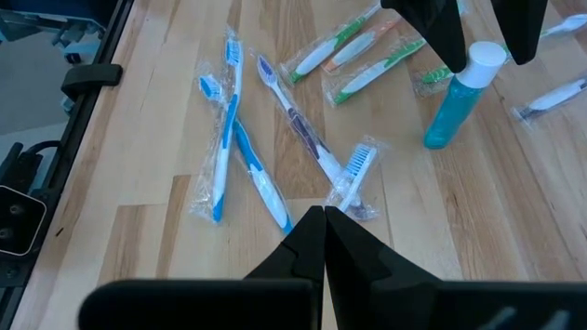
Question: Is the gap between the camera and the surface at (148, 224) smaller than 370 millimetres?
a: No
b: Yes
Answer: b

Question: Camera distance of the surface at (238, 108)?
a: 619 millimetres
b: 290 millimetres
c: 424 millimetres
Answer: b

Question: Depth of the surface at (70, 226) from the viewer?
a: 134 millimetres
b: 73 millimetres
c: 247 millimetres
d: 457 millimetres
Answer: c

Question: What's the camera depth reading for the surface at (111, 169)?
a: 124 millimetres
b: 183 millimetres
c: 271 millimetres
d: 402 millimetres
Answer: c

